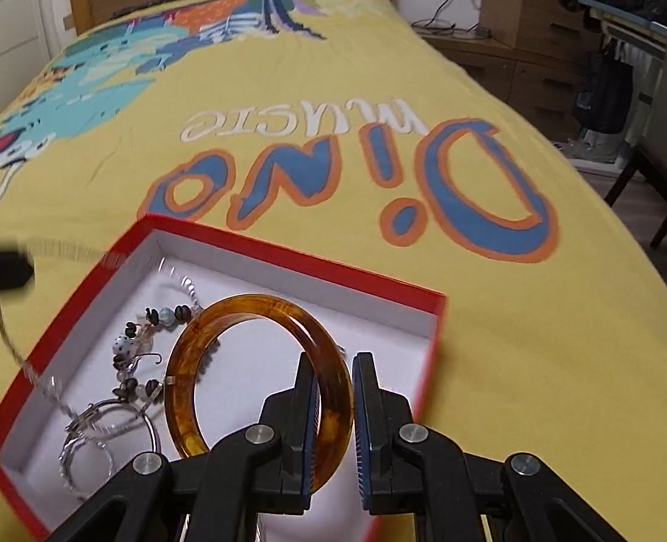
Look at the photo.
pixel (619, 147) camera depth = 123.8 centimetres.
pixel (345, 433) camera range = 10.9 centimetres.
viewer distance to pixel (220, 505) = 5.5 centimetres.
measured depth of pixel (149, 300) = 22.3 centimetres.
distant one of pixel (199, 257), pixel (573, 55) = Pixel (573, 55).
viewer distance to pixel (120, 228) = 26.5 centimetres.
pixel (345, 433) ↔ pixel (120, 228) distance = 25.5 centimetres.
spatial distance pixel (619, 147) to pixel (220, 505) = 190.6 centimetres.
